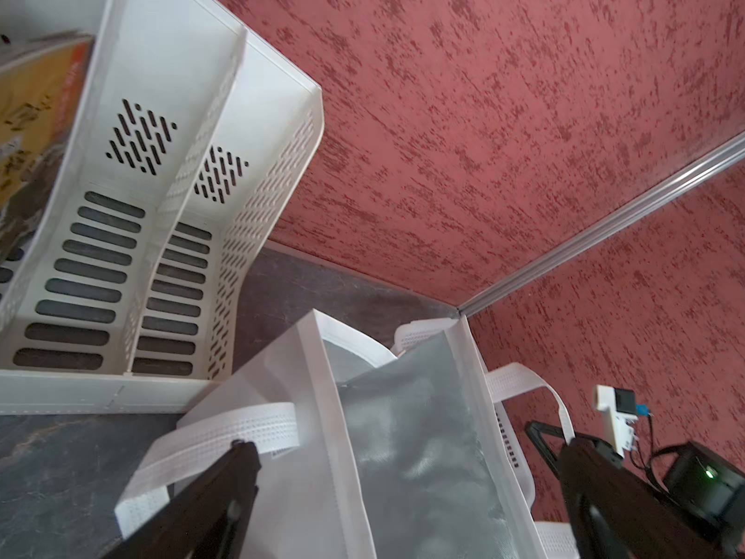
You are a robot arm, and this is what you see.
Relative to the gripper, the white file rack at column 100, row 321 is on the left.
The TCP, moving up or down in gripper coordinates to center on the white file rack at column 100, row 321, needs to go 100 millimetres down.
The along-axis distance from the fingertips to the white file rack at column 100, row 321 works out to 213 millimetres.
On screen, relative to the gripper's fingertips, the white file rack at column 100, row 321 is higher.
